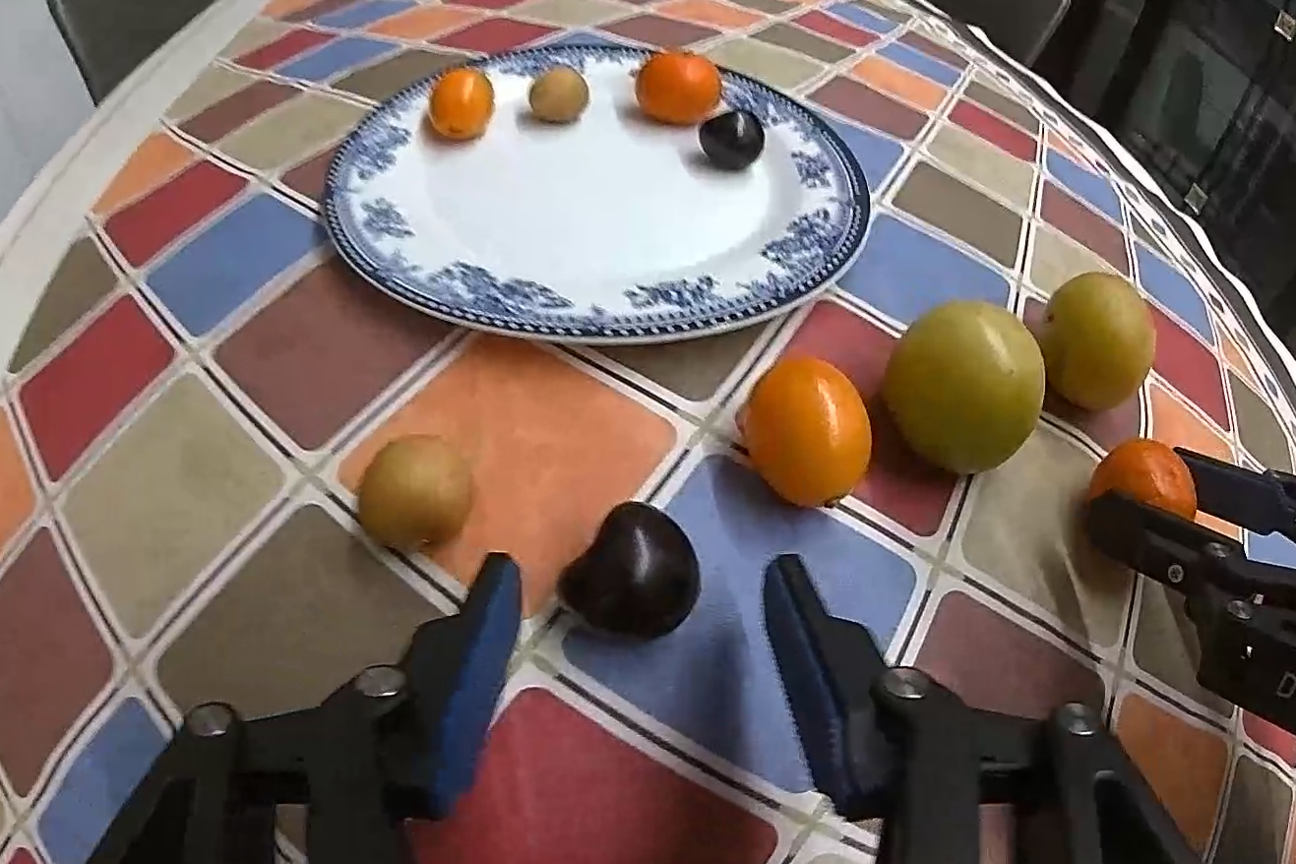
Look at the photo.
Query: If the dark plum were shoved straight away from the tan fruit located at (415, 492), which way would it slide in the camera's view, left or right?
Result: Right
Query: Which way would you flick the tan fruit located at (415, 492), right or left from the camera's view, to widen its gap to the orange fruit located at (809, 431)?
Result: Left
